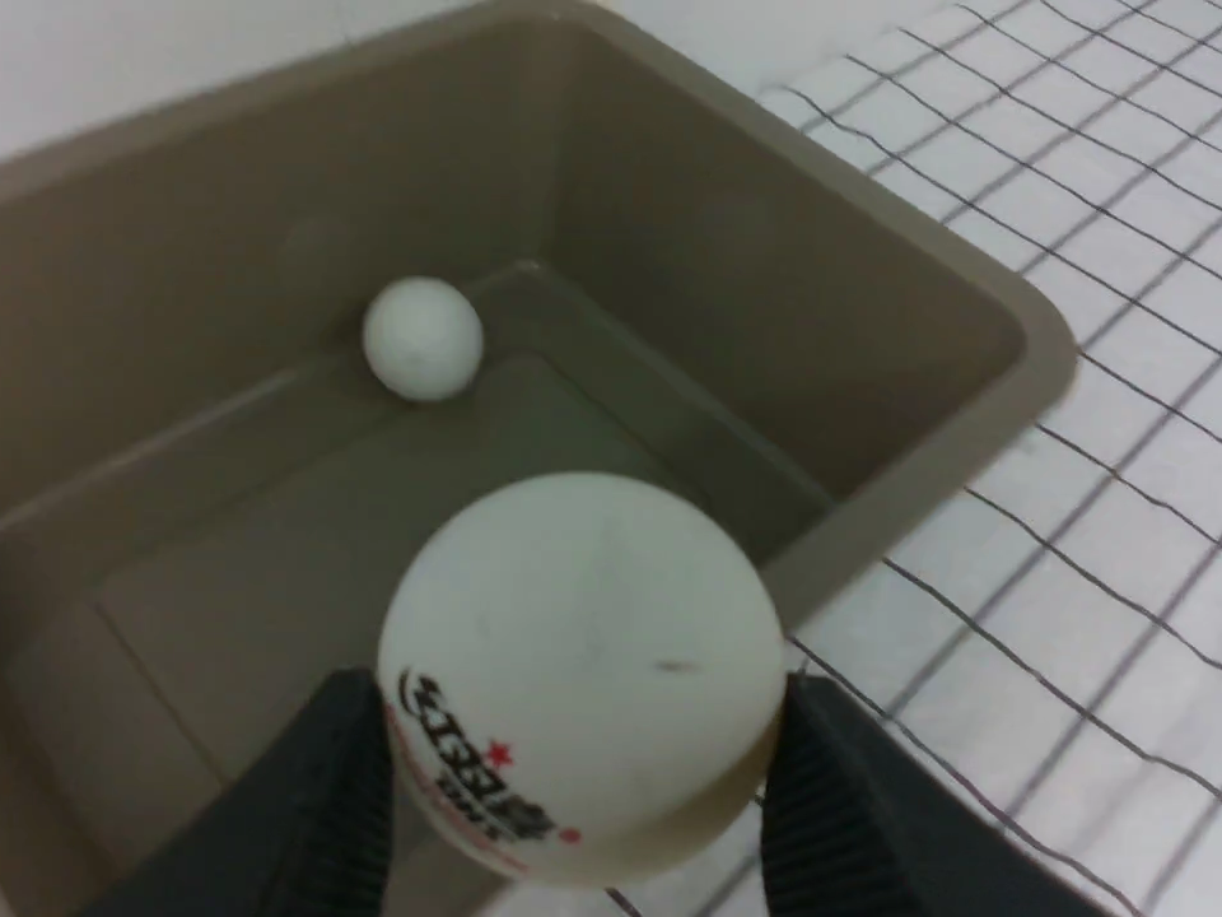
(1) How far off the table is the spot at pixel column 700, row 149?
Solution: About 8.3 centimetres
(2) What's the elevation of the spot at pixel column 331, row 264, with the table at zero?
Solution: About 3.0 centimetres
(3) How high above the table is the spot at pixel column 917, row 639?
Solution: About 0.0 centimetres
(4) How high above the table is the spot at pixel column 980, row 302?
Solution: About 9.6 centimetres
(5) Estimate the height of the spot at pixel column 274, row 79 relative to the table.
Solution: About 9.4 centimetres
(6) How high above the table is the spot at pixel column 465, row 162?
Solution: About 4.9 centimetres
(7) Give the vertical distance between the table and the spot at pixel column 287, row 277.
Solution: About 3.2 centimetres
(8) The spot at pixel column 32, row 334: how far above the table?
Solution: About 4.6 centimetres
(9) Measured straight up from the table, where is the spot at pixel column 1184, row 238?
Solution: About 0.0 centimetres
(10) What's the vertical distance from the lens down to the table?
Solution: About 29.2 centimetres
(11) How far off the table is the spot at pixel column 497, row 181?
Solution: About 3.8 centimetres
